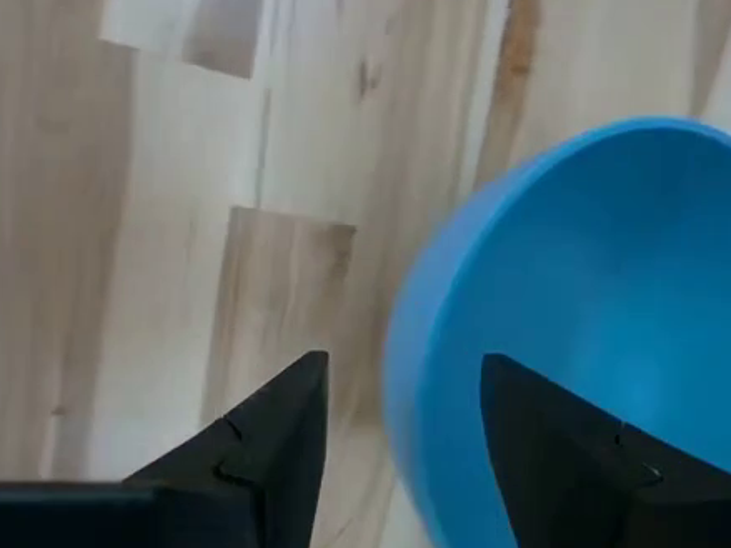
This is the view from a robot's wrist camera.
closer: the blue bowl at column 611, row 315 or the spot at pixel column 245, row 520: the spot at pixel column 245, row 520
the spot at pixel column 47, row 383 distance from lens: 15.8 cm
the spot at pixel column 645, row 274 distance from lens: 19.4 cm
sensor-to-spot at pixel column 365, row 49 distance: 18.5 cm
